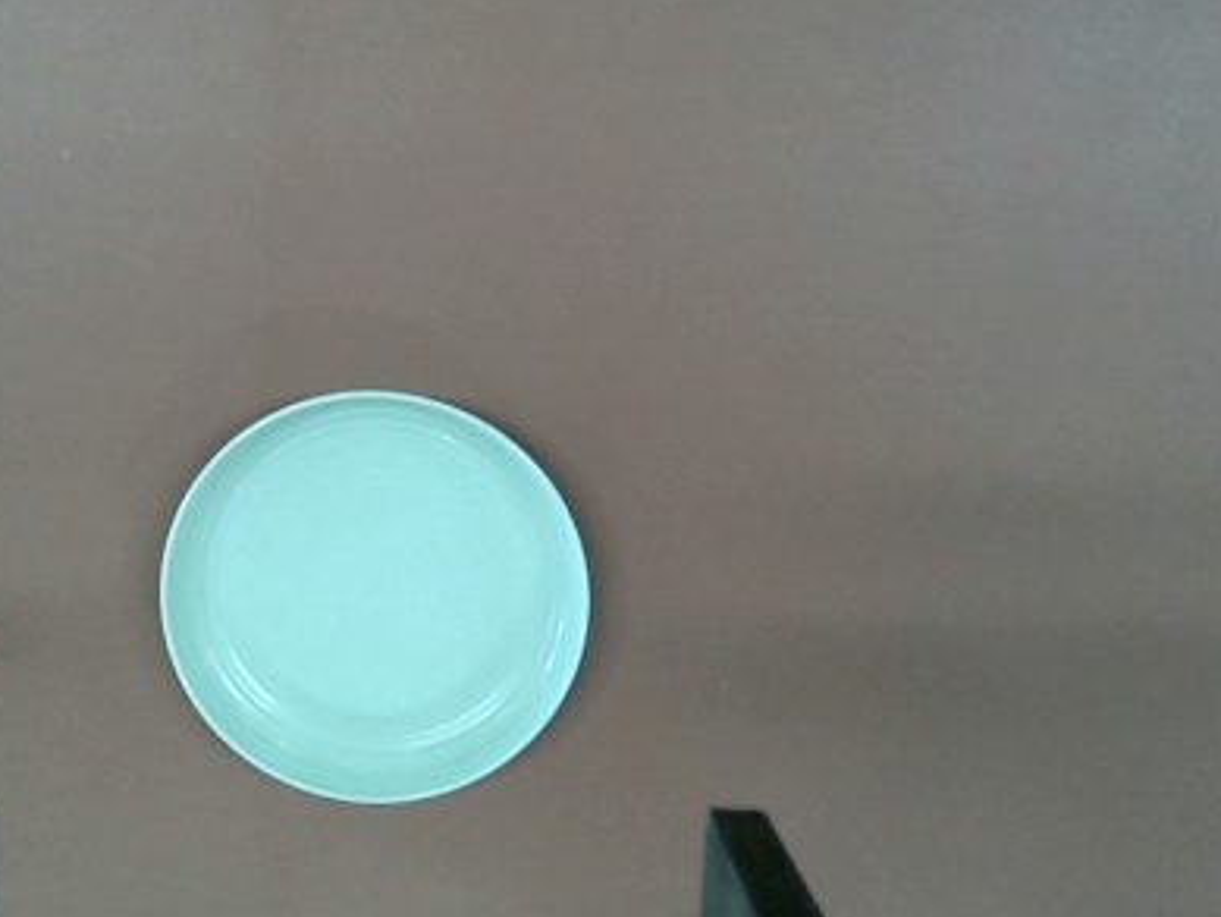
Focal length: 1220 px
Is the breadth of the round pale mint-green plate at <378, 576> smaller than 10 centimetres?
no
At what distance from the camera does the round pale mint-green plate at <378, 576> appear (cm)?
~58 centimetres
